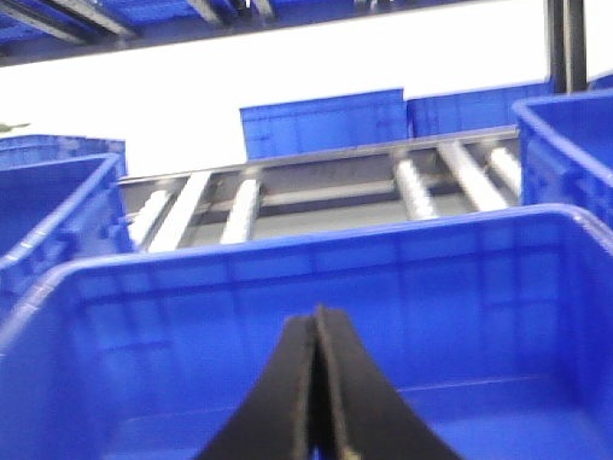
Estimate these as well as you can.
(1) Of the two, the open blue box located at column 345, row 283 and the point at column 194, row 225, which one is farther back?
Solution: The point at column 194, row 225.
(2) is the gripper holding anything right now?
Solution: no, nothing
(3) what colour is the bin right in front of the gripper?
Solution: the bin is a deep blue.
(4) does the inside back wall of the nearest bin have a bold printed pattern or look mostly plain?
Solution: mostly plain, with faint vertical lines
